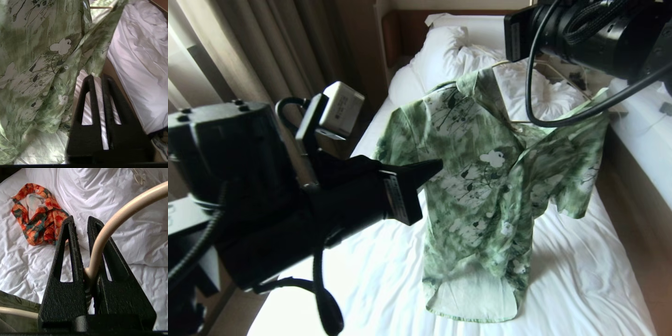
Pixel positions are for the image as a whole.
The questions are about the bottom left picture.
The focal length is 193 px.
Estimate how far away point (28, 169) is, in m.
1.22
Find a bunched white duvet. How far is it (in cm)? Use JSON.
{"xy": [141, 231], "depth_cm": 87.4}
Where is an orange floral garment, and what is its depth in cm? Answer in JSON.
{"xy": [38, 217], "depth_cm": 91.1}
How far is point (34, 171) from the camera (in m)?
1.15
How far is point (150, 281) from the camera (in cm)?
91.0
